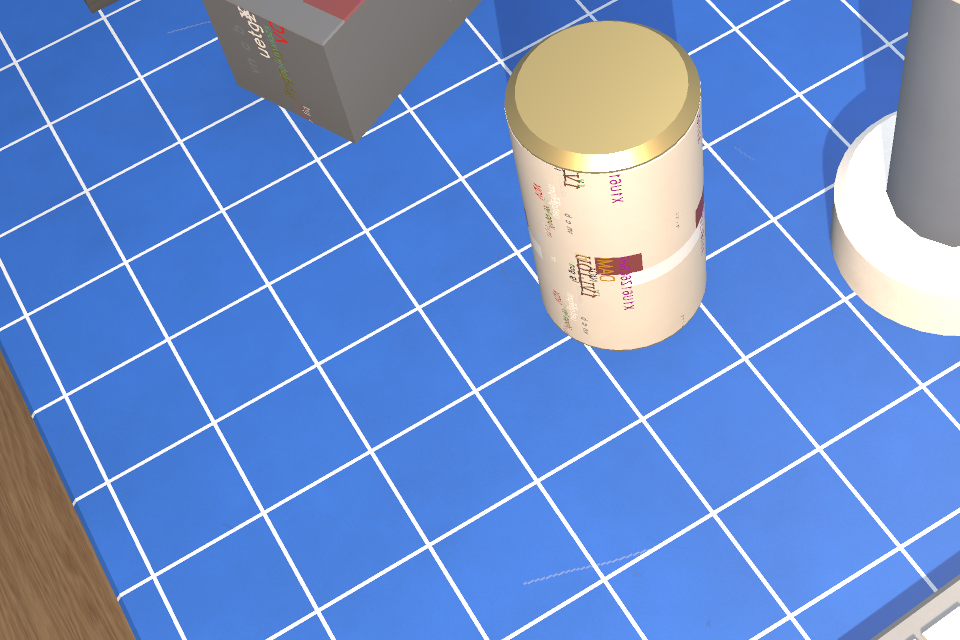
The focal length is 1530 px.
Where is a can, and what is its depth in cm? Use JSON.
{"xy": [612, 180], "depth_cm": 50.1}
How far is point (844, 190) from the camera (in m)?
0.581
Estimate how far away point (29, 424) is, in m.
1.603
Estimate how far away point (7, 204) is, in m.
0.682
